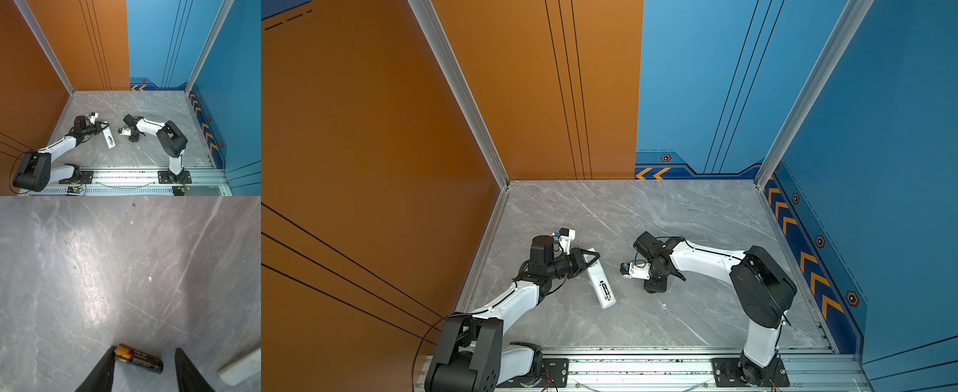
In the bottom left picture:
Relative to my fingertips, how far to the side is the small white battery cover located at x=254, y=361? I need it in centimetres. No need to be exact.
10 centimetres to the right or so.
